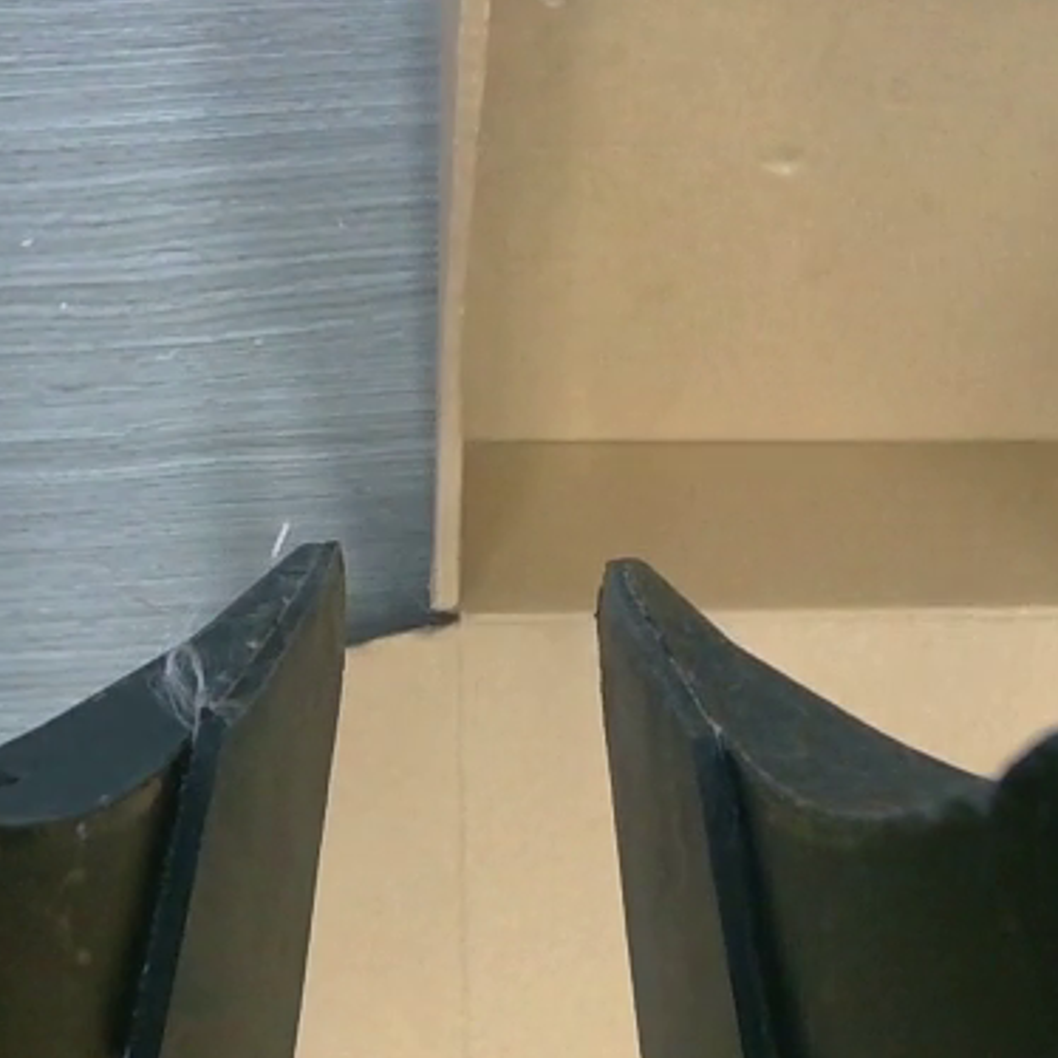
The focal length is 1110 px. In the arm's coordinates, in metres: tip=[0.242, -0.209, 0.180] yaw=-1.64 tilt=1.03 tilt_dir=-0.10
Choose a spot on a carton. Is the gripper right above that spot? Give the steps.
Carton: pixel (912, 108)
Where the gripper would land: (443, 581)
Error right in the image ~ 0.107 m
Error up in the image ~ 0.109 m
Image right, in the arm's axes = (cos(yaw), sin(yaw)) = (cos(-1.64), sin(-1.64)) = (-0.069, -0.998)
Image up, in the arm's axes = (-sin(yaw), cos(yaw)) = (0.998, -0.069)
Move = error right * image right + error up * image up = 0.107 * (-0.069, -0.998) + 0.109 * (0.998, -0.069) = (0.101, -0.114) m
Goal = tip + move = (0.242, -0.209) + (0.101, -0.114) = (0.343, -0.323) m
Distance to move = sqrt(0.101**2 + (-0.114)**2) = 0.152 m
Lined up (within 0.02 m)? 0.152 >= 0.02, so no
